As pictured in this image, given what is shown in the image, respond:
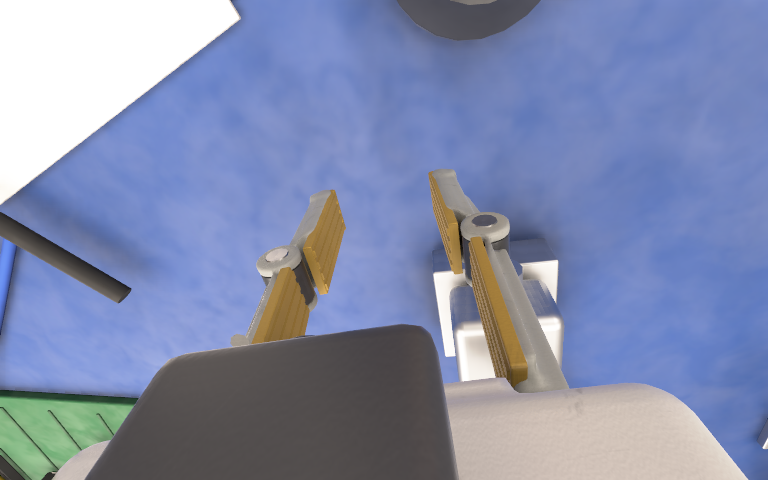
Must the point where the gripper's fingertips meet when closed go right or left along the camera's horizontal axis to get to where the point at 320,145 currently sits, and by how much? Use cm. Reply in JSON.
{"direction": "left", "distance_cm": 4.8}

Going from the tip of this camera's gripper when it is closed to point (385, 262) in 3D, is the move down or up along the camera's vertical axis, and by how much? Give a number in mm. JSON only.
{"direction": "down", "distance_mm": 31}

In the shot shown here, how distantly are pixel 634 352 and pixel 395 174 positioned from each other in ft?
0.917

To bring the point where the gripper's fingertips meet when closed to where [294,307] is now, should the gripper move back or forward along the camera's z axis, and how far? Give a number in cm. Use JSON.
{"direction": "back", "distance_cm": 5.1}

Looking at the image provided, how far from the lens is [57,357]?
1.366 ft

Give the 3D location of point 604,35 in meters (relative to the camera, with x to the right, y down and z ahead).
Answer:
(0.132, -0.123, 0.210)

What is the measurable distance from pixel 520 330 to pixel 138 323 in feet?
1.378

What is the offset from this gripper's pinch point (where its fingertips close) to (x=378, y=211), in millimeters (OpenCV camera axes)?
(-5, -11, 109)

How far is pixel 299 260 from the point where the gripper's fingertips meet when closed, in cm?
5.5

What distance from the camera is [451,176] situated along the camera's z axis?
0.552ft

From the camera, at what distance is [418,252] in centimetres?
29.6

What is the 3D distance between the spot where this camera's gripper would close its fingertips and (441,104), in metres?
0.111

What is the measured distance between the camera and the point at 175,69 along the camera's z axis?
244 mm

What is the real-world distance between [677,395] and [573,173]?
27.2cm

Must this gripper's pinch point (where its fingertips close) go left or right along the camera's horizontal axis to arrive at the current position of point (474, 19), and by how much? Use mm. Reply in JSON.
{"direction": "right", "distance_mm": 45}

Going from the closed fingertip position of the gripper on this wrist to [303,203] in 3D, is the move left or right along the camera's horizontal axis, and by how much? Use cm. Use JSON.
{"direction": "left", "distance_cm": 6.6}

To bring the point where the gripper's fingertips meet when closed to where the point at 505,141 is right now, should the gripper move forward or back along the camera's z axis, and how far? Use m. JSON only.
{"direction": "forward", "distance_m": 0.073}

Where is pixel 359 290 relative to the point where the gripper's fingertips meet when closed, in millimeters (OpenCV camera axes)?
(-23, 58, 150)

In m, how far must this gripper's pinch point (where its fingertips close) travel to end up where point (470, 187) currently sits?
0.116

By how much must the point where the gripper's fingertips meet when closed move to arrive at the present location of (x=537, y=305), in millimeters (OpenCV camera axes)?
(99, 54, 54)
